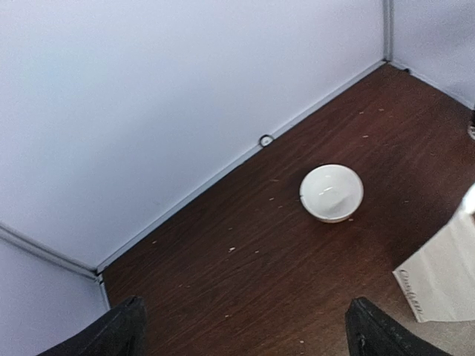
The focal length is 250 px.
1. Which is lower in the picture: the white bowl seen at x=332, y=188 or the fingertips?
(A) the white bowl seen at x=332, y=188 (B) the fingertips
B
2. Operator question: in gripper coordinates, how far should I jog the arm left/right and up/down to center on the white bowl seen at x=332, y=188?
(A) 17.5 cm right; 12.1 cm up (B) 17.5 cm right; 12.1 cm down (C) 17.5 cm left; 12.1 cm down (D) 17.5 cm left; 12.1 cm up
B
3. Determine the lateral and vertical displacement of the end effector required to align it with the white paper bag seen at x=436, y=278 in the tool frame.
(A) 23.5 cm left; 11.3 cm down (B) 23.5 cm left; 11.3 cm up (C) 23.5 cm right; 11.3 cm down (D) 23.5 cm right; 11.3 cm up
C
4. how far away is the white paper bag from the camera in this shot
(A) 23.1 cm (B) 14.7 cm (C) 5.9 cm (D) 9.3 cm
A
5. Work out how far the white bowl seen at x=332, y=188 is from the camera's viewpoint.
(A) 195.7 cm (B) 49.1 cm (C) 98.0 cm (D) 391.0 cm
B
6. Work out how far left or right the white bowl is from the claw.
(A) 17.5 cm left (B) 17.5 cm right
B
